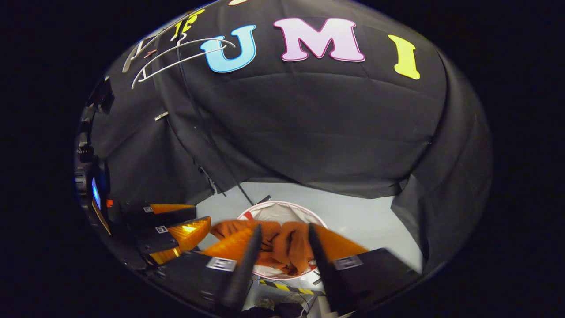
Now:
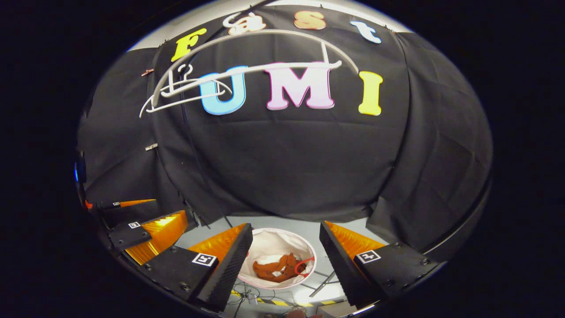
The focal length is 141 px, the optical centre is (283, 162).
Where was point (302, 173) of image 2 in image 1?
[327, 136]
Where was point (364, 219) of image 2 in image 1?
[391, 198]
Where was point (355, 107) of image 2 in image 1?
[390, 65]
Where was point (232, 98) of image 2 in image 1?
[241, 54]
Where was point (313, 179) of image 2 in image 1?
[340, 145]
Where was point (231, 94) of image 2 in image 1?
[238, 50]
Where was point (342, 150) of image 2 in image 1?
[376, 113]
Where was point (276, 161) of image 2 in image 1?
[297, 120]
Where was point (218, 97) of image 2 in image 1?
[224, 54]
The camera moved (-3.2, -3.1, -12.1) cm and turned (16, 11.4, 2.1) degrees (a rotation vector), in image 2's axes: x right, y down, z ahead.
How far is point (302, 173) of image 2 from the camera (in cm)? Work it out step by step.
Same point in image 1: (327, 136)
Lens distortion: small
Without the rotation = (327, 136) rotated by (-16, -11.4, -2.1) degrees = (297, 175)
Disparity in x = 297 - 302 = -5 px, too small to triangulate
Estimated depth ~ 83.1 cm
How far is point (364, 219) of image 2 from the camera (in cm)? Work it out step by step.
Same point in image 1: (391, 198)
Lens distortion: too large to triangulate
Estimated depth ~ 109.3 cm
